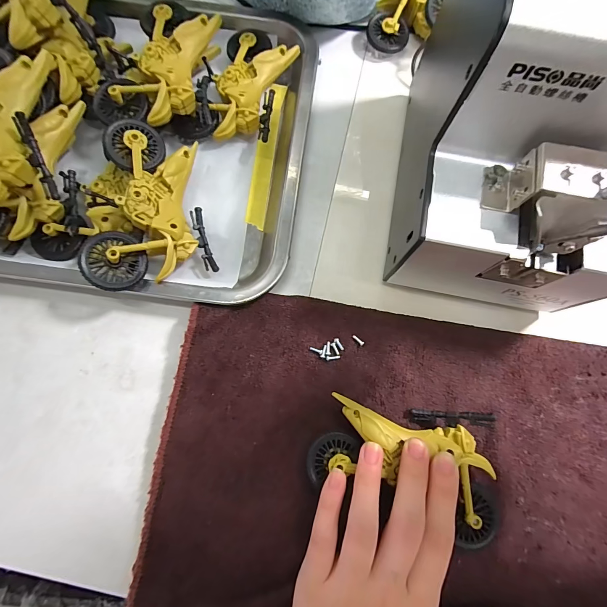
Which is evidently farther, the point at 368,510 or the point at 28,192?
the point at 28,192

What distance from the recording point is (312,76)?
263 mm

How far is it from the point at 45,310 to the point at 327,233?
0.217 m

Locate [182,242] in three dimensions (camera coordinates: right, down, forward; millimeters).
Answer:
(-83, -42, 220)

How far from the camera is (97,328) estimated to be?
23.6 cm

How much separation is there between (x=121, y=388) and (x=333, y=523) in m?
0.164

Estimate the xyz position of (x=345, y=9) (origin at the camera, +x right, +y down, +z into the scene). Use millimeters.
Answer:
(35, -243, 266)

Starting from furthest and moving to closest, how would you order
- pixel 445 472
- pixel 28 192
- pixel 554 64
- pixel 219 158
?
pixel 219 158, pixel 28 192, pixel 445 472, pixel 554 64

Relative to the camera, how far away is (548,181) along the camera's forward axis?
0.150 meters

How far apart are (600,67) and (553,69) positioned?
0.64 inches

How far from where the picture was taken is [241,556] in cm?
19.7

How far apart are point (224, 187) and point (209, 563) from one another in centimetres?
26.0

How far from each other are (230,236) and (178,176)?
5.4cm

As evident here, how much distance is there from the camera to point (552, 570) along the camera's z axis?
197mm

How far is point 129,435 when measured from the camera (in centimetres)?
21.9

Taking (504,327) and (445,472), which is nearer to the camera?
(445,472)

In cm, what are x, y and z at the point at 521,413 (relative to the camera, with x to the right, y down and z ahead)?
(15.0, 7.5, 22.0)

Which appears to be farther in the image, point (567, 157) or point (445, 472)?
point (445, 472)

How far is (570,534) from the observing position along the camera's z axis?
0.668 feet

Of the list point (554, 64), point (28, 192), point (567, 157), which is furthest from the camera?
point (28, 192)

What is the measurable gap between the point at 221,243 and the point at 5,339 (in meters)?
0.166

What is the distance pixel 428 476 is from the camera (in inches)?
7.28

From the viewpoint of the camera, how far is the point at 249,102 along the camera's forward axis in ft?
0.832
